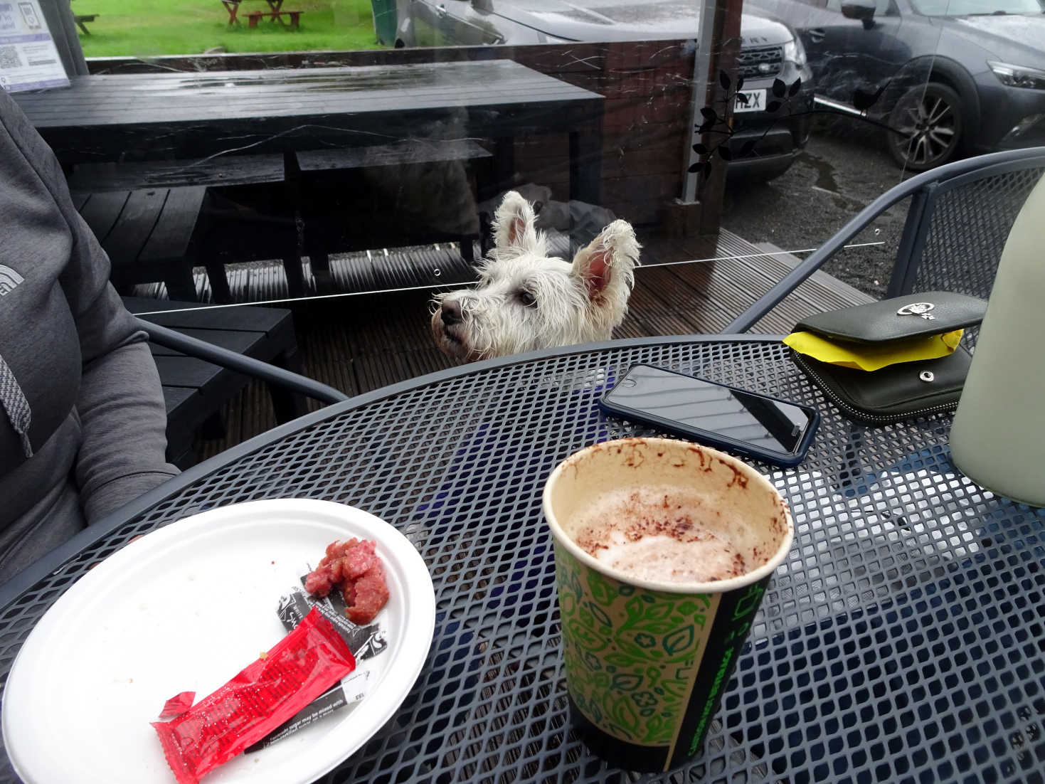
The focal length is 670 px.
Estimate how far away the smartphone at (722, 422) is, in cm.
90.9
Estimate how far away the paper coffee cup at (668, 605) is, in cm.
46.9
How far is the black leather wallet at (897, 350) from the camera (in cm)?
91.5
